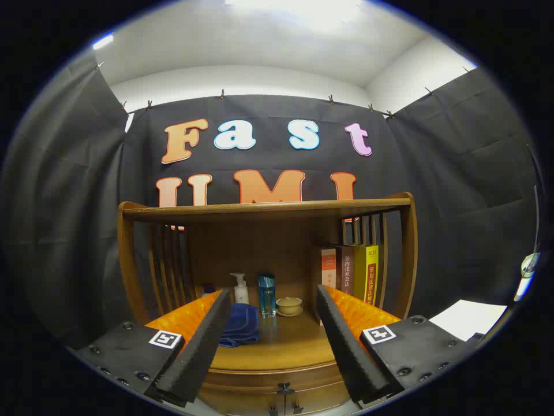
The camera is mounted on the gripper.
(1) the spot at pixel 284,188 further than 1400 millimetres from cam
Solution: No
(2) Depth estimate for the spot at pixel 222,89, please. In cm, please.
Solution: 100.8 centimetres
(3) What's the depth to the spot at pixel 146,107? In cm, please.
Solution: 87.5 centimetres
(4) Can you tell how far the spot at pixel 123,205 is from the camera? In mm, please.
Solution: 265 millimetres
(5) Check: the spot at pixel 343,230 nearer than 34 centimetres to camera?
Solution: No
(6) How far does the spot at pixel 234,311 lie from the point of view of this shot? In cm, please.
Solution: 44.5 centimetres
